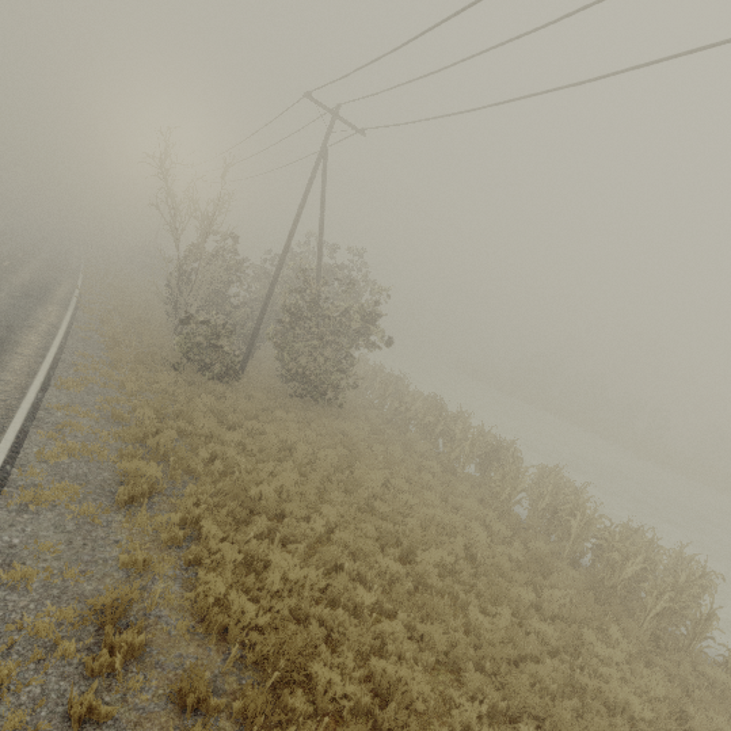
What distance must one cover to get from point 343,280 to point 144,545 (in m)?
17.5

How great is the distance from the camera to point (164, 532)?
7.69m

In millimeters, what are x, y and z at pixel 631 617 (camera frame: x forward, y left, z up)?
(9983, -6378, -6082)

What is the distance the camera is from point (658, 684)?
26.1 feet

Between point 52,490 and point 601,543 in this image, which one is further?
point 601,543

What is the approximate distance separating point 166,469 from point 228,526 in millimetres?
2716

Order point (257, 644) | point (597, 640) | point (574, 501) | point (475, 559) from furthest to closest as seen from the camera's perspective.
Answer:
point (574, 501)
point (475, 559)
point (597, 640)
point (257, 644)

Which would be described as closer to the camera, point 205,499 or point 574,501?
point 205,499

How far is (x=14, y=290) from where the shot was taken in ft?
67.5

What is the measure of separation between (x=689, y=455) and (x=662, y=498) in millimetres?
32597

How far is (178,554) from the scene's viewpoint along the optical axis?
24.1 ft

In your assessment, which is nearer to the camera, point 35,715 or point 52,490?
point 35,715

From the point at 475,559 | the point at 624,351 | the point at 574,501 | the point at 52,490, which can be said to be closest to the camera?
the point at 52,490

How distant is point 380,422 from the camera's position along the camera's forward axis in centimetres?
1990

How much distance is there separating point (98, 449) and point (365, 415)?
454 inches

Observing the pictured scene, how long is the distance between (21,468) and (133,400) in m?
5.28

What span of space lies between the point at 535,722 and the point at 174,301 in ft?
70.4

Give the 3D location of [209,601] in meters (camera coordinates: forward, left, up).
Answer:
(6.00, 2.21, -3.36)

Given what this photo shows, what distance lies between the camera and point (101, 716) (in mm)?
4451

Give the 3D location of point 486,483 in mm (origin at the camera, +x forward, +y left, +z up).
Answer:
(15689, -4447, -4400)

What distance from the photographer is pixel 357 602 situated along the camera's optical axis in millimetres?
7385
